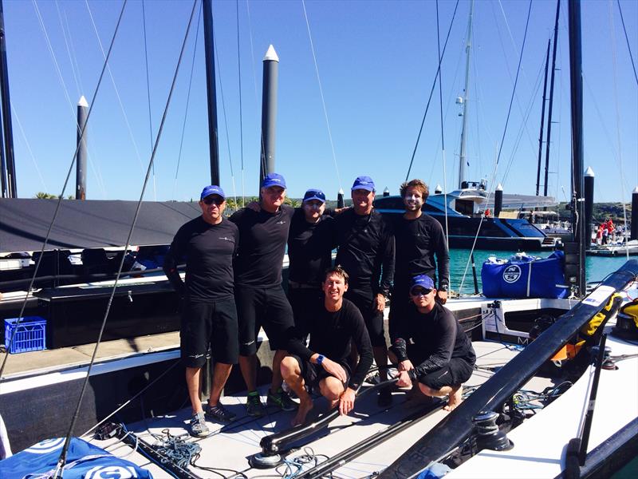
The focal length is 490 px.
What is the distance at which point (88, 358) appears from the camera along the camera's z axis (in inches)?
175

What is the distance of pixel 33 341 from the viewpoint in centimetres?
468

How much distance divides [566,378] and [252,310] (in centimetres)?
294

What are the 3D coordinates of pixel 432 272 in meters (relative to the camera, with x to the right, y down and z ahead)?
(1.01, 0.29, 4.30)

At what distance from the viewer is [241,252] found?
3.89 meters

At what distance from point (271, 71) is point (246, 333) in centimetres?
358

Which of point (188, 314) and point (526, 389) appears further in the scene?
point (526, 389)

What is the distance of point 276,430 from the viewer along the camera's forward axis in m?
3.68

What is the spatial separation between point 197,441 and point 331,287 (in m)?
1.46

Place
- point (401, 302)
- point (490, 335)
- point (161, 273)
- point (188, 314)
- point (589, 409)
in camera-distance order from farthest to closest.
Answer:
point (161, 273) → point (490, 335) → point (401, 302) → point (188, 314) → point (589, 409)

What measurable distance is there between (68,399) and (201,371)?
42.3 inches

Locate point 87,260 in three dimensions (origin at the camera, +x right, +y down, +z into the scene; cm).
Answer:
(-331, 30, 695)

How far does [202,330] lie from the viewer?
3.59m

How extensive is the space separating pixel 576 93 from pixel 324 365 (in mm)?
4976

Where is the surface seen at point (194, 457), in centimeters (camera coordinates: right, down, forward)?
(-82, 144, 321)

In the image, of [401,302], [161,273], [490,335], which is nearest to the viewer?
[401,302]

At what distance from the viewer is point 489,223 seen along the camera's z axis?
3384 cm

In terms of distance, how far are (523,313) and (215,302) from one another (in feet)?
14.2

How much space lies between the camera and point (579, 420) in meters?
2.71

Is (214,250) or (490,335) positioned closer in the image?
(214,250)

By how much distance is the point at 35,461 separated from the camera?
243cm

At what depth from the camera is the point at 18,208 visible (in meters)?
5.84

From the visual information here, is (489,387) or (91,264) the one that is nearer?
(489,387)
